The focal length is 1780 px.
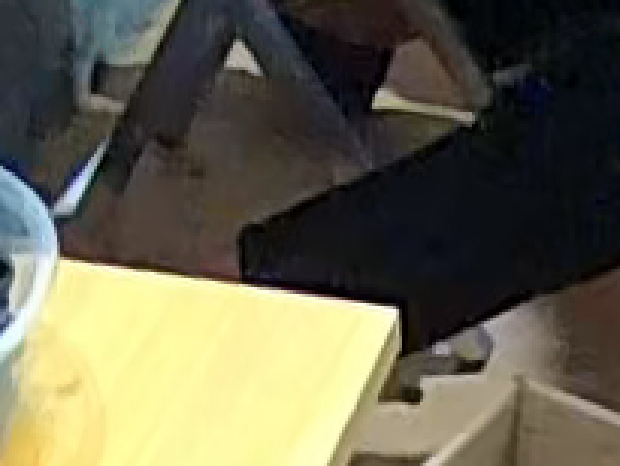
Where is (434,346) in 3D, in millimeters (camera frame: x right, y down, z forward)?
(86, 79, 1262)

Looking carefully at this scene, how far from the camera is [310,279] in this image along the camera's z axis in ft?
3.953

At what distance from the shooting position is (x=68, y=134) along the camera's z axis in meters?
1.576

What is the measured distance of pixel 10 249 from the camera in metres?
0.531

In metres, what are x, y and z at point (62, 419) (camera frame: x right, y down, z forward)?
(-0.074, 0.055, 0.527)

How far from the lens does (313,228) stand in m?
1.182

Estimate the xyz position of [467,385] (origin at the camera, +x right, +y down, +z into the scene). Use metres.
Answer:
(0.110, 0.108, 1.278)

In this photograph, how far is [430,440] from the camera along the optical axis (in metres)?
1.277

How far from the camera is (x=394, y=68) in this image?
1.541m

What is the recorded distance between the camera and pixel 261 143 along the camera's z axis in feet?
5.311

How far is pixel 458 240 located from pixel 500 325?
8.3cm

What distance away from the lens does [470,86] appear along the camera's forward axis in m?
1.559

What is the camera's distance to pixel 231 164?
5.368 feet

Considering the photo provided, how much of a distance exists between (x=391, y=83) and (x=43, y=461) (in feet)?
3.541
